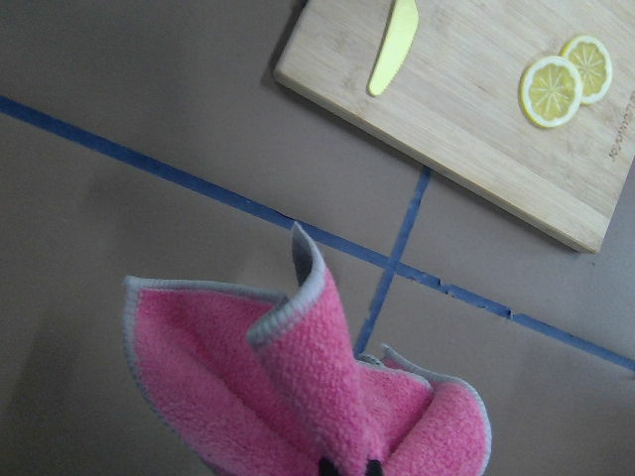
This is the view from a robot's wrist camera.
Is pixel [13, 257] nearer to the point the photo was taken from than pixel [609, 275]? Yes
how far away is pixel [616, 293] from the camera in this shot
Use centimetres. 42.7 cm
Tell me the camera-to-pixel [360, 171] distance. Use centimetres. 33.2 cm
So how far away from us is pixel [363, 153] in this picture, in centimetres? 33.1 cm
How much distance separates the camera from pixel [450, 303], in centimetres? 37.1 cm
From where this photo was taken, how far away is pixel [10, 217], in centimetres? 26.8 cm
